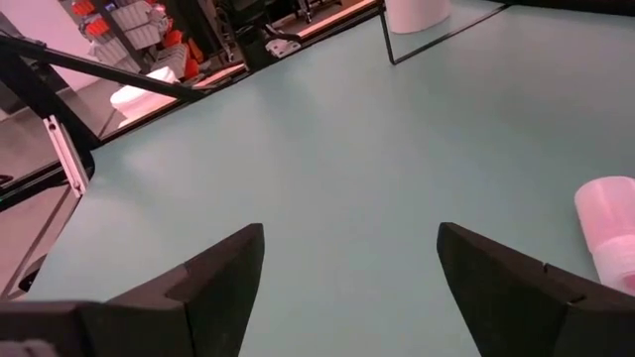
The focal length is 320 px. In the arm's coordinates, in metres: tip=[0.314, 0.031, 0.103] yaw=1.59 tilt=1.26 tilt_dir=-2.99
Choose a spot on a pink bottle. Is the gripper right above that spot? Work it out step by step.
Pink bottle: pixel (607, 228)
Where the gripper would land: below the picture
Error right in the picture ≈ 0.117 m
Error up in the picture ≈ 0.043 m
Picture right, in the arm's axes = (cos(yaw), sin(yaw)) = (cos(1.59), sin(1.59)) = (-0.019, 1.000)
Picture up, in the arm's axes = (-sin(yaw), cos(yaw)) = (-1.000, -0.019)
Move = error right × picture right + error up × picture up = 0.117 × (-0.019, 1.000) + 0.043 × (-1.000, -0.019) = (-0.045, 0.116) m
Goal = tip + move = (0.314, 0.031) + (-0.045, 0.116) = (0.269, 0.147) m
Length of the move = √((-0.045)² + 0.116²) = 0.124 m
Lined up (within 0.02 m)? 0.124 ≥ 0.02, so no
